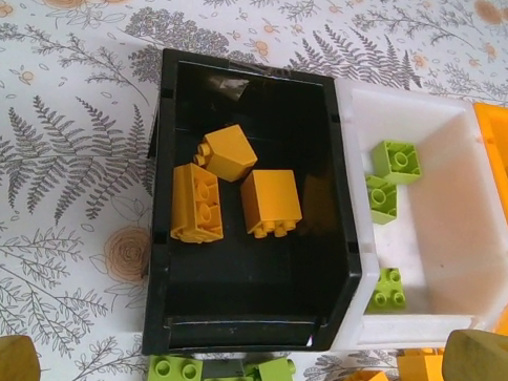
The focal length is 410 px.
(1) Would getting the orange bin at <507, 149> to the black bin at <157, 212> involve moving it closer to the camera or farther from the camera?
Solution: Closer.
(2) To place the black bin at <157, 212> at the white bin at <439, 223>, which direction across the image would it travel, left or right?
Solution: Right.
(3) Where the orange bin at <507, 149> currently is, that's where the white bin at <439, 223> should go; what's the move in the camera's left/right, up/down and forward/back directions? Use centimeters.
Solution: Right by 8.3 cm, up by 6.5 cm, forward by 4.0 cm.
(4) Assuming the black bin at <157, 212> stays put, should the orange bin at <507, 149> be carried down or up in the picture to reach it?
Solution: Down.
